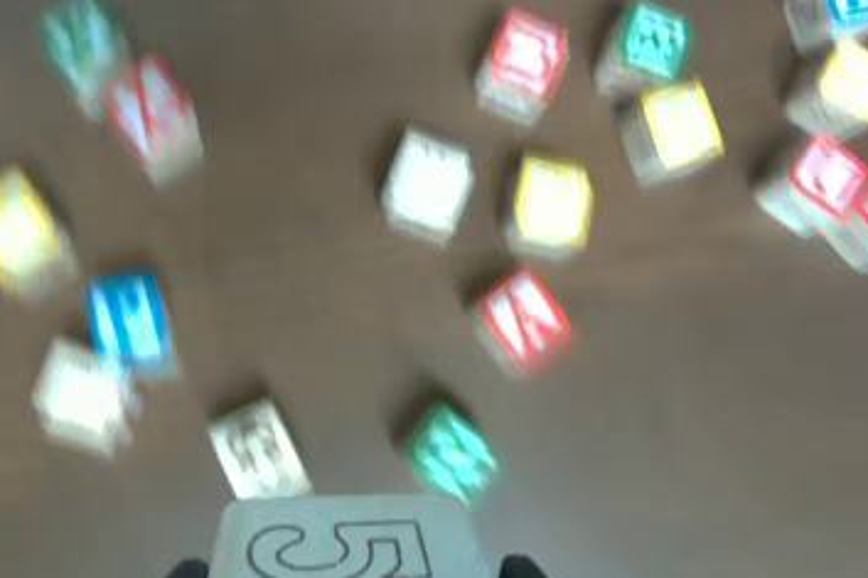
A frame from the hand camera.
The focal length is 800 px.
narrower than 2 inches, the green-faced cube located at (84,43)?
yes
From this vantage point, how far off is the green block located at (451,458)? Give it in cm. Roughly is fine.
34 centimetres
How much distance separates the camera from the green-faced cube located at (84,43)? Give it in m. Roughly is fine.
0.35 metres
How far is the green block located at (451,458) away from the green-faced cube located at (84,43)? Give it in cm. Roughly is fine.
24 centimetres
